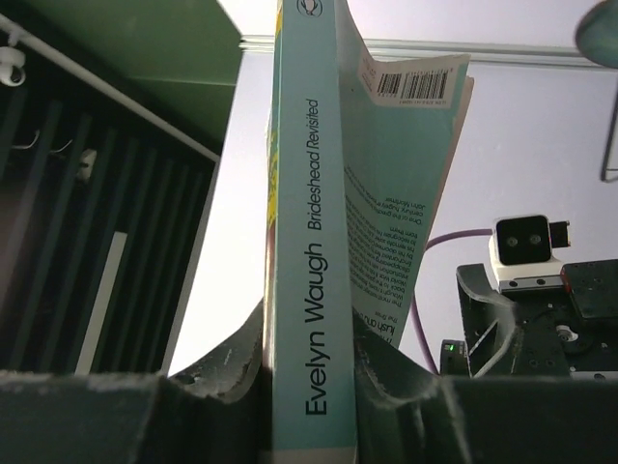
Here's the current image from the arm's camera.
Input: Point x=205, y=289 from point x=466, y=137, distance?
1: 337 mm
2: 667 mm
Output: 2: 667 mm
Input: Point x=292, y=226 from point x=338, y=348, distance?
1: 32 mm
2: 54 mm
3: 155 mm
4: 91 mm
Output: 1: 32 mm
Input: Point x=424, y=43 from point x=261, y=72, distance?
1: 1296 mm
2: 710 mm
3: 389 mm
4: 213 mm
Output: 3: 389 mm
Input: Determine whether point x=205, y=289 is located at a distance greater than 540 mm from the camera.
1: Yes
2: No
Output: 1: Yes
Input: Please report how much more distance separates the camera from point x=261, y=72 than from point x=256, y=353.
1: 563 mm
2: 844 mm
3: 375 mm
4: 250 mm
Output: 2: 844 mm
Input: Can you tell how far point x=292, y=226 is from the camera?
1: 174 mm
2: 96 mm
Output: 2: 96 mm
